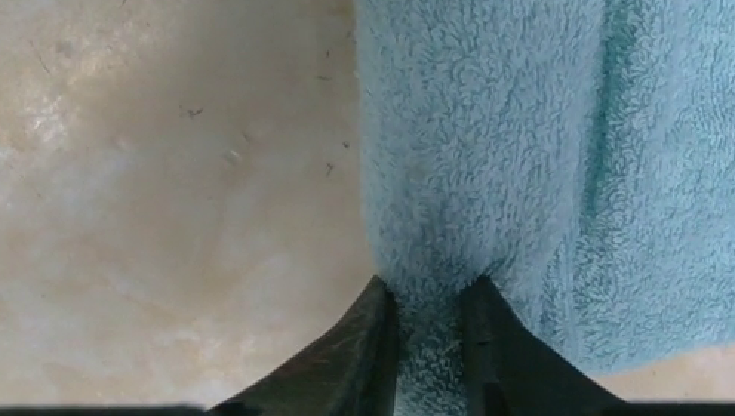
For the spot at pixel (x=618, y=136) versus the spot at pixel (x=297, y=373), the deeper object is the spot at pixel (x=618, y=136).
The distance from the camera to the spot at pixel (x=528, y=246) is 5.4 in.
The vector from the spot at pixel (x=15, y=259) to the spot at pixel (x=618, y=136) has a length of 5.2 in.
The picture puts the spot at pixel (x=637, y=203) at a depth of 5.7 in.
